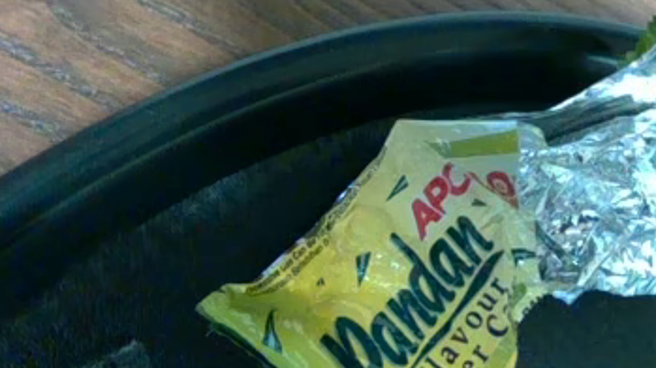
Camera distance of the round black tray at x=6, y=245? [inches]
approximately 4.0 in
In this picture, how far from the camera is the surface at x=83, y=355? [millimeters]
approximately 116 mm
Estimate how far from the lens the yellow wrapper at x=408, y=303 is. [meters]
approximately 0.101 m
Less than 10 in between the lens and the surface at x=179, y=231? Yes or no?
yes
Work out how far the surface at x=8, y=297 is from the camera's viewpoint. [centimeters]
approximately 10.9 cm
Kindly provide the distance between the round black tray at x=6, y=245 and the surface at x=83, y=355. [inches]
approximately 1.0 in
